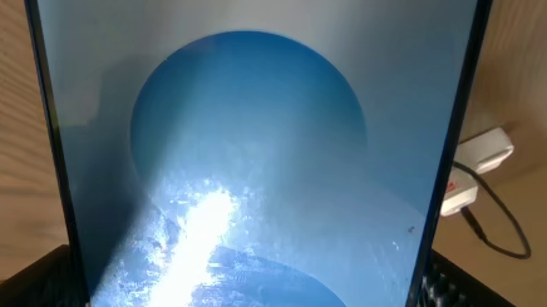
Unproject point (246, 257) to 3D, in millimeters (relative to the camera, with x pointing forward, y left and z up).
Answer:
(86, 6, -21)

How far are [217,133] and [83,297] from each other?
53mm

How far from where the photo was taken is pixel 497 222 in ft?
2.660

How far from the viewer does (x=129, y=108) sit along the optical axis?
7.2 centimetres

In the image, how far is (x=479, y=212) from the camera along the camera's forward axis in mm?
826

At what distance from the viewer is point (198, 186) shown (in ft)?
0.258

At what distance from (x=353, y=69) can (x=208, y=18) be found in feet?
0.085

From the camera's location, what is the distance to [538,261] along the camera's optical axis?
770 mm

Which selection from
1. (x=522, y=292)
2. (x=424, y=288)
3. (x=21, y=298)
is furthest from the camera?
(x=522, y=292)

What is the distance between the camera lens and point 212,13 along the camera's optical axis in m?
0.065

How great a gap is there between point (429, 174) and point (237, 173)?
0.036 metres

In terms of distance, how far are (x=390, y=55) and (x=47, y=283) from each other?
7.6 centimetres

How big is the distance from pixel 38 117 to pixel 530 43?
1.029 feet

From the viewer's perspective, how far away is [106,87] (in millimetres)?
70

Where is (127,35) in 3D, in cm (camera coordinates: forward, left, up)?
(6.6, 2.5, 2.0)

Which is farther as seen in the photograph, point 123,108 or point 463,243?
point 463,243

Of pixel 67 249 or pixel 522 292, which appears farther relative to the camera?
pixel 522 292

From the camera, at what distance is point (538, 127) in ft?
1.721

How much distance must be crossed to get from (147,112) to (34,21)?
24 mm

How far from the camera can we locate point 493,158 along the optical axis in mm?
453

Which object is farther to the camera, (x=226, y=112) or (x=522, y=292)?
(x=522, y=292)

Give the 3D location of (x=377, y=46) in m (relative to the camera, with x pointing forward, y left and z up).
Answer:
(0.068, -0.017, 0.018)

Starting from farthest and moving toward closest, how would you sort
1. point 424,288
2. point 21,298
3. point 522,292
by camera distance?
point 522,292, point 424,288, point 21,298
